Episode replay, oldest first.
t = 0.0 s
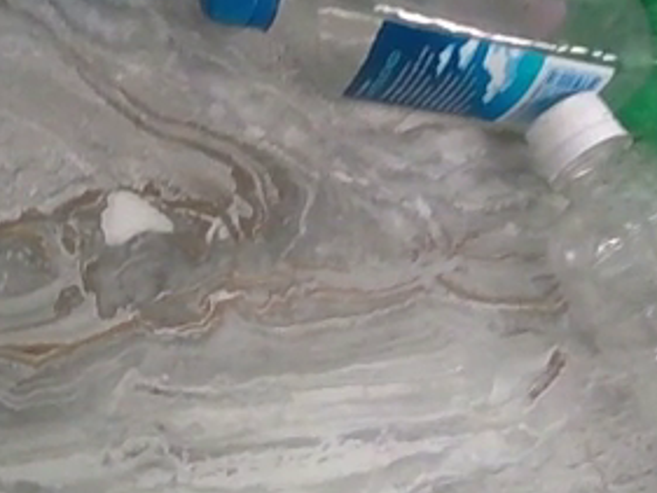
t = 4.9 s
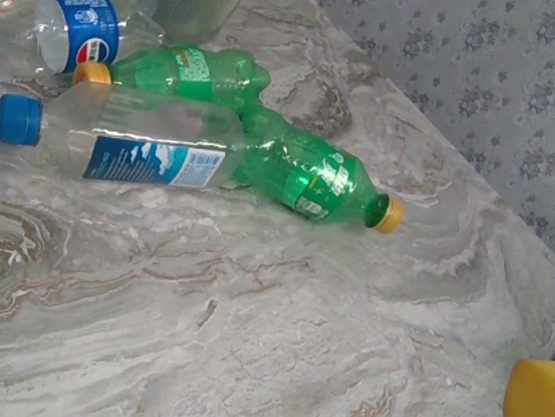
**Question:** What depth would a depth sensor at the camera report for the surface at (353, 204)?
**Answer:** around 0.425 m

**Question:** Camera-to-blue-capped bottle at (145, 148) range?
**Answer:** around 0.330 m

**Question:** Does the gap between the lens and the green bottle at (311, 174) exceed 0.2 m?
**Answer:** yes

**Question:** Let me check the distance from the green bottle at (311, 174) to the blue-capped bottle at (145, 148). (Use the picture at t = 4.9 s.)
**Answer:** around 0.132 m

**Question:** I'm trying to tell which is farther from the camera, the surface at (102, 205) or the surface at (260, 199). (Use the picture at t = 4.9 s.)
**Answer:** the surface at (260, 199)

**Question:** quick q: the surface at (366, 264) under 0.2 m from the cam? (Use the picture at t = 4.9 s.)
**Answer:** no

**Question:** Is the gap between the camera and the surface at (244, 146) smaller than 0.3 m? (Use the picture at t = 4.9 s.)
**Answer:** no

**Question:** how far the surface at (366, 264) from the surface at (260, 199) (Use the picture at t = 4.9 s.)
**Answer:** around 0.106 m

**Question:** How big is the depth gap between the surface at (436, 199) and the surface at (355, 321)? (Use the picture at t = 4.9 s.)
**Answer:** around 0.177 m

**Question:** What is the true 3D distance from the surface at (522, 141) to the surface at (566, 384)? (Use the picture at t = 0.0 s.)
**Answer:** around 0.101 m

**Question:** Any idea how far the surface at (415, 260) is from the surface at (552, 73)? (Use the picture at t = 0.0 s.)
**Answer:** around 0.082 m

